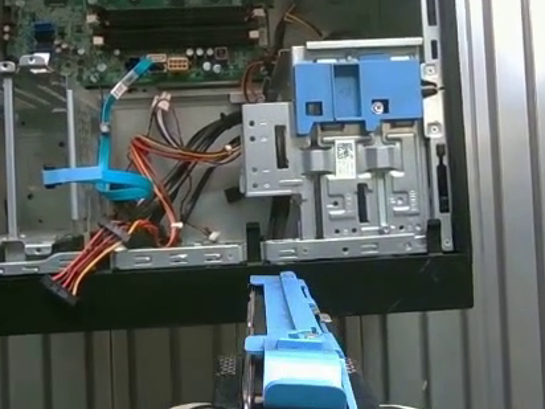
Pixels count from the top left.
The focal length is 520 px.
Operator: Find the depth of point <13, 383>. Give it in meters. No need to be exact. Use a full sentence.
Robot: The depth of point <13, 383> is 0.49 meters.
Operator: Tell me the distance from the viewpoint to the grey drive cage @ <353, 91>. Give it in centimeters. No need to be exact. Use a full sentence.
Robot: From the viewpoint of this photo, the grey drive cage @ <353, 91> is 34 centimeters away.
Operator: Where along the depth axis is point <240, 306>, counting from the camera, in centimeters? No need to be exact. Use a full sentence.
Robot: Along the camera's viewing axis, point <240, 306> is 33 centimeters out.
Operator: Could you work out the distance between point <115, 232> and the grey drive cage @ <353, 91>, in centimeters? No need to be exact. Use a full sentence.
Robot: Taking depth into account, point <115, 232> and the grey drive cage @ <353, 91> are 17 centimeters apart.
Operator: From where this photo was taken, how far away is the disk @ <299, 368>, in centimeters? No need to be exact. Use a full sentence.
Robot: Seen from the camera, the disk @ <299, 368> lies at a depth of 12 centimeters.
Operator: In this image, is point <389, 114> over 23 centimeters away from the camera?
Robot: yes
